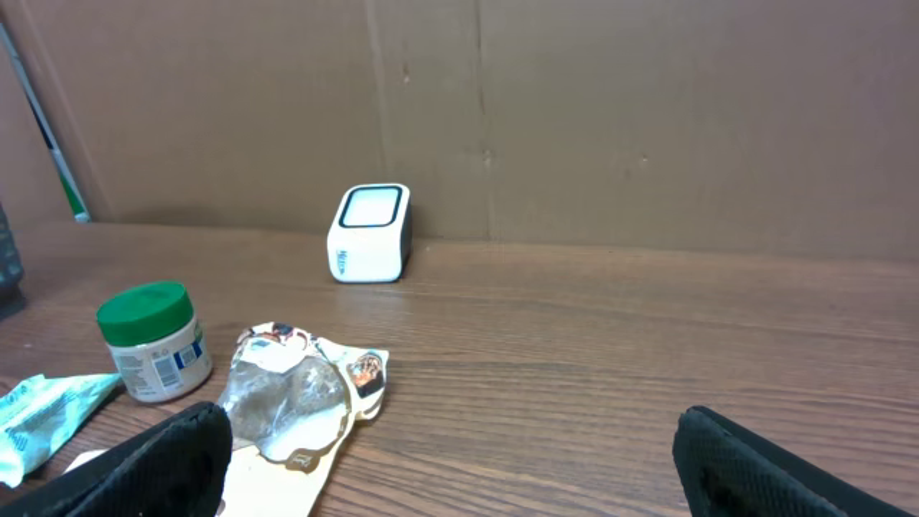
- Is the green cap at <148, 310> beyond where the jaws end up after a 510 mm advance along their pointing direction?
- No
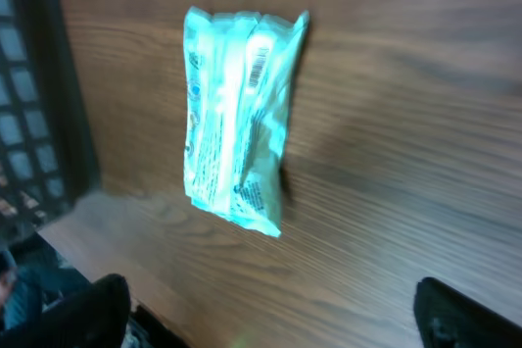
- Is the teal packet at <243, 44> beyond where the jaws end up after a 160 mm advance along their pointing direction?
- No
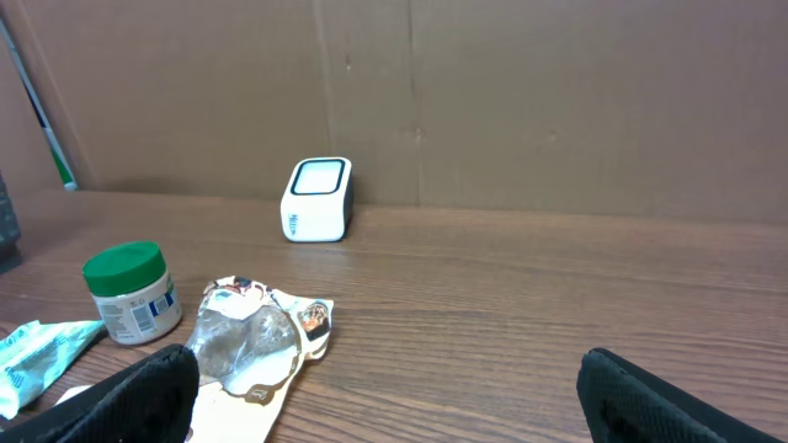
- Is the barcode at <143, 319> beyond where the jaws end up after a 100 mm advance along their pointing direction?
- Yes
